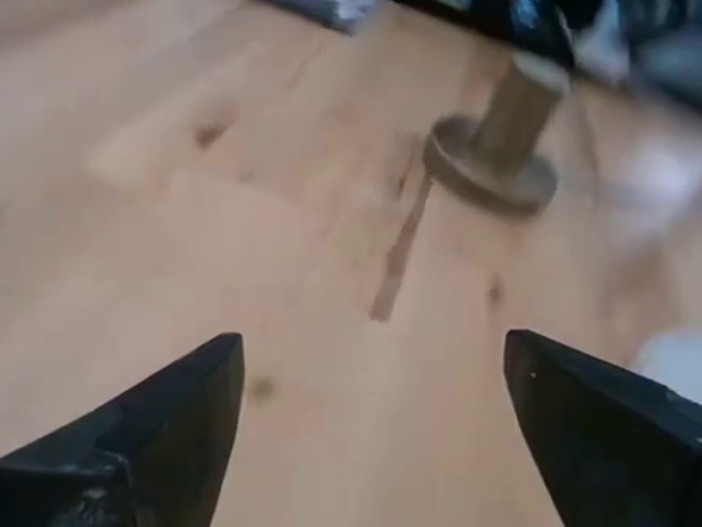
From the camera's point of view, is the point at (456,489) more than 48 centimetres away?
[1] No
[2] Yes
1
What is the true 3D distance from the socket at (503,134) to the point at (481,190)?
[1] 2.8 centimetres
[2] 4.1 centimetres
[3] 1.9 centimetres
2
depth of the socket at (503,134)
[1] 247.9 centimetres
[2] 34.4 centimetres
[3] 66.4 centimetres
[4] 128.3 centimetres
2
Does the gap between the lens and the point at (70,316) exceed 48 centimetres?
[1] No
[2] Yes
1
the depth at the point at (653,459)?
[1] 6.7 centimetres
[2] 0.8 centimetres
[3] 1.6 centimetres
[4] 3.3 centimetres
1
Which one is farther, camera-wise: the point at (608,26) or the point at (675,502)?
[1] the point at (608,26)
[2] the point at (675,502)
1
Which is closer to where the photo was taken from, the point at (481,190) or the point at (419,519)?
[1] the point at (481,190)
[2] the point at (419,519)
2
